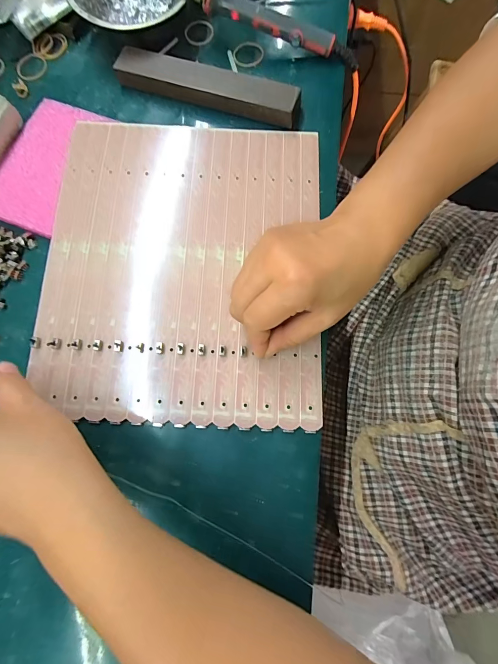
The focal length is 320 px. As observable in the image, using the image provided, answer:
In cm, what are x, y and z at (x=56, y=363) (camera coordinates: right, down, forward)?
(-16.0, 2.7, 26.0)

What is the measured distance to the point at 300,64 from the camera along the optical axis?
1.136 ft

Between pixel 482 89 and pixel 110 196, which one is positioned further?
pixel 110 196

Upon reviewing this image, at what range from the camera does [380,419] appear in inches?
12.70

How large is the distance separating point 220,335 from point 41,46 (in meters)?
0.399

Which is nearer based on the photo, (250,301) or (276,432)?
(250,301)

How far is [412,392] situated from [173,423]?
0.210 m

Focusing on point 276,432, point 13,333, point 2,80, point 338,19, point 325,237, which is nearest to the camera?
point 325,237

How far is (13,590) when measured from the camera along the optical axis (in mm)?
227

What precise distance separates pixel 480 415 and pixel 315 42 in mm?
385

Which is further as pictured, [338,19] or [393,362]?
[338,19]

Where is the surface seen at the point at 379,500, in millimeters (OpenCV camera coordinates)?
(135, 175, 325)

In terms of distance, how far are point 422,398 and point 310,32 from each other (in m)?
0.380

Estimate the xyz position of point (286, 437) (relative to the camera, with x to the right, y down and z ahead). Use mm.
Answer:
(29, 83, 246)

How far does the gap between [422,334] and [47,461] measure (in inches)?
11.84

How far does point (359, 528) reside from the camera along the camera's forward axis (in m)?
0.317

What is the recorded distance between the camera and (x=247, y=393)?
25.5cm

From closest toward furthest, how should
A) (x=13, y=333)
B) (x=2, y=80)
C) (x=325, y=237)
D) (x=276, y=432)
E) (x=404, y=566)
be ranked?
1. (x=325, y=237)
2. (x=276, y=432)
3. (x=13, y=333)
4. (x=404, y=566)
5. (x=2, y=80)

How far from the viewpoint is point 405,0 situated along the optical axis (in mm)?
718

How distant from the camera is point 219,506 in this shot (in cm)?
23.6

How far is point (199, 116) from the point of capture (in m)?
0.336

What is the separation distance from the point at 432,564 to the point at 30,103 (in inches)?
25.27

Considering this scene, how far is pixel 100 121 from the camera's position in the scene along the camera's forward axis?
0.319m
